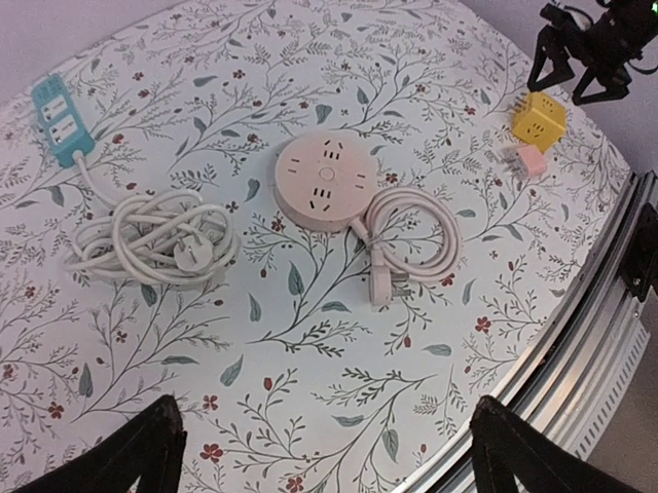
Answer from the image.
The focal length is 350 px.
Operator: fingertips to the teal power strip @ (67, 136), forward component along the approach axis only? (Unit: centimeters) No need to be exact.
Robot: 27 centimeters in the pointing direction.
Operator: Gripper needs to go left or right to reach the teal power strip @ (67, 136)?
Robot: Left, no doubt.
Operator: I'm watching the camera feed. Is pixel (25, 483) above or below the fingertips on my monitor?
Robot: In the picture, pixel (25, 483) is below the fingertips.
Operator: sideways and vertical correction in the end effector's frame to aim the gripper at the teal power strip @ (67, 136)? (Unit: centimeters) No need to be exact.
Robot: Move the gripper 30 centimeters to the left and 6 centimeters up.
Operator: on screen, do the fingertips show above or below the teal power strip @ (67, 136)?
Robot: The fingertips appear below the teal power strip @ (67, 136) in the picture.
